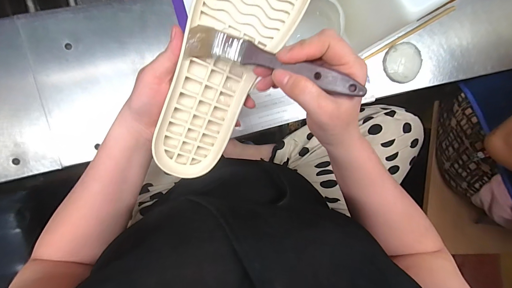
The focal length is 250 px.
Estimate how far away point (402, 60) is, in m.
0.443
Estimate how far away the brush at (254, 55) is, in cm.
23.5
